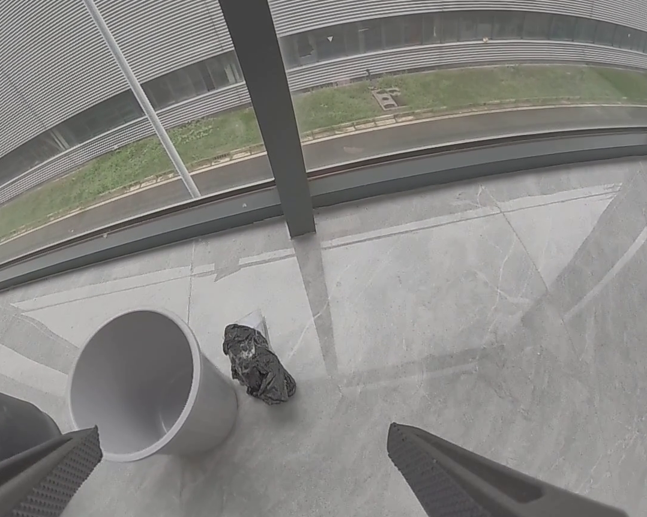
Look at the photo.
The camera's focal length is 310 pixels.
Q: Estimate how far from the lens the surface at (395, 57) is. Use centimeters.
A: 61.8
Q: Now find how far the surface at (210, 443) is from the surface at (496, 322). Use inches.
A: 22.6
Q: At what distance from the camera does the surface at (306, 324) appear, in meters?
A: 0.627
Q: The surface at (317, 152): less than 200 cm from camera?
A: yep
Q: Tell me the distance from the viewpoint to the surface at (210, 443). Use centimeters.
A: 45.4
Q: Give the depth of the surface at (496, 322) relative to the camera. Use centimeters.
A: 59.3
